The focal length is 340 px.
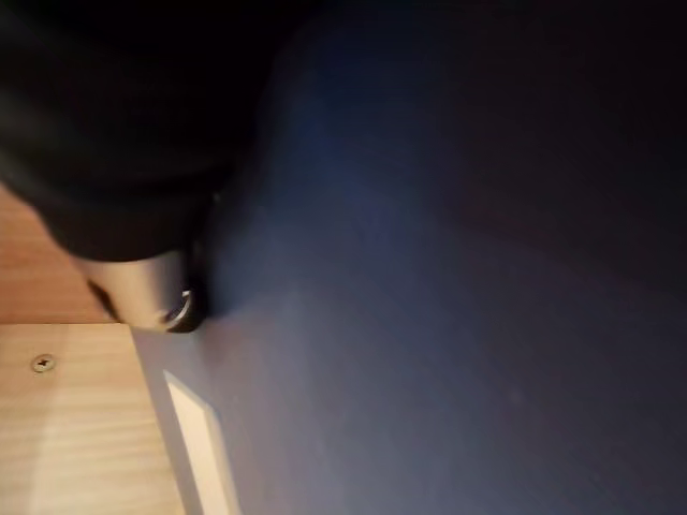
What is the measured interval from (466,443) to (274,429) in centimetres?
5.8

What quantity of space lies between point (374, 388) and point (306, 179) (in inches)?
1.71

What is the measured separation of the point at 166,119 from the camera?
2.52 inches

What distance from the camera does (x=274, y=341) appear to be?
88 millimetres

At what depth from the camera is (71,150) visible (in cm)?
6.3

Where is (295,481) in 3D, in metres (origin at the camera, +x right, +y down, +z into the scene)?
(-0.009, 0.056, 0.092)

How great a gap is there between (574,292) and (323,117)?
4.9 cm

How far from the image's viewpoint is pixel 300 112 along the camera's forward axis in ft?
0.218

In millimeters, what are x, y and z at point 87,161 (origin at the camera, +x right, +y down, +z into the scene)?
(-46, -21, 65)

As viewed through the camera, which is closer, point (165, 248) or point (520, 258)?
point (520, 258)

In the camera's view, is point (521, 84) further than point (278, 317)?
No

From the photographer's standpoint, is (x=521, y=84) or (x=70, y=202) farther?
(x=70, y=202)

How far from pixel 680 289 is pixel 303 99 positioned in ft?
0.202

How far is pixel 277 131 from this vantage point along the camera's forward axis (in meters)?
0.073

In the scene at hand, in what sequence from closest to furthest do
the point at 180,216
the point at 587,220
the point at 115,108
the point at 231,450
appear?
the point at 587,220
the point at 115,108
the point at 180,216
the point at 231,450

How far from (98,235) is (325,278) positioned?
55 mm

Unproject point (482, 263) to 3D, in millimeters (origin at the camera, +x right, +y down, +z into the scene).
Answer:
(21, -1, 46)

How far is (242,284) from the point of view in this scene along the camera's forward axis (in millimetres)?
94

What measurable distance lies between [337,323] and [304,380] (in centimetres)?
2.1

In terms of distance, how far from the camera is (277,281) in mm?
82

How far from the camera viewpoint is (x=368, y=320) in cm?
6.3

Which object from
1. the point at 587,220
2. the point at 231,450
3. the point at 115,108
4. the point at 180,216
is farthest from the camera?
the point at 231,450

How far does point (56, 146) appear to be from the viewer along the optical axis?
0.061 m
